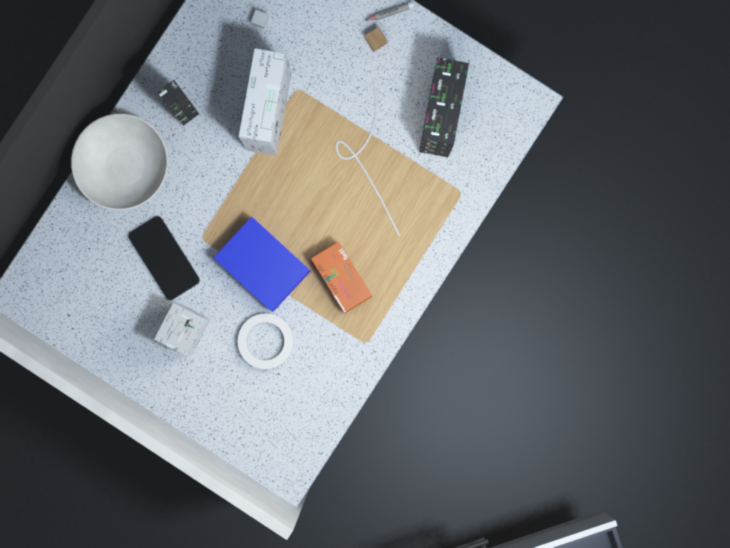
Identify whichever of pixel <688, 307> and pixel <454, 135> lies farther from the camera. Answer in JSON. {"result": "pixel <688, 307>"}
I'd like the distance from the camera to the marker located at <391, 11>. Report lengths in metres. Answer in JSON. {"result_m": 2.95}
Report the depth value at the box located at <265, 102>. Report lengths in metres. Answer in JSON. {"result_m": 2.75}
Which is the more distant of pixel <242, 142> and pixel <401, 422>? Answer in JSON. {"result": "pixel <401, 422>"}
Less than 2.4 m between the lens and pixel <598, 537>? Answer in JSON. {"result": false}
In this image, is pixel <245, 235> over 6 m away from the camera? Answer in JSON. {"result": false}
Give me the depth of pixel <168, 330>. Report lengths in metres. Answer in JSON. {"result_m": 2.81}
